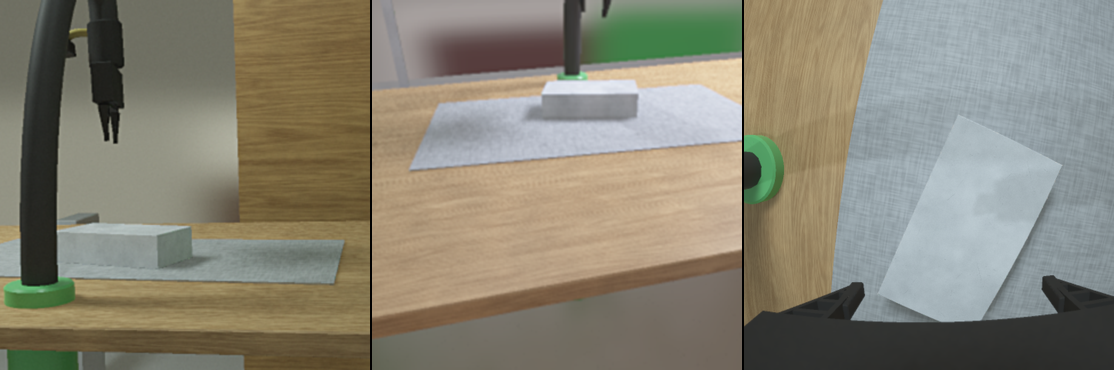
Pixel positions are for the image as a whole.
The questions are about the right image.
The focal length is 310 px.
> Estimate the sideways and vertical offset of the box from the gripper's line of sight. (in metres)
Right by 0.018 m, up by 0.003 m.
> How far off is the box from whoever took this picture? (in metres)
0.294 m.
